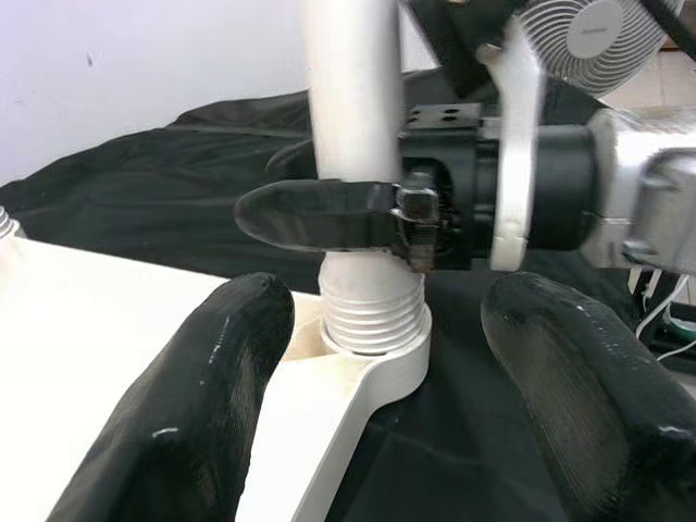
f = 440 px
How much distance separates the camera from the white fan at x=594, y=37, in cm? 56.8
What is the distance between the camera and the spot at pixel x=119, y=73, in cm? 56.9
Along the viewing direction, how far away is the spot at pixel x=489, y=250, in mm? 168
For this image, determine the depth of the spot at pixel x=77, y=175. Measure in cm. 55.2
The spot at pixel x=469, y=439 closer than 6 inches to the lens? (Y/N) N
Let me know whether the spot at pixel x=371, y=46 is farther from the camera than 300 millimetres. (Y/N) N
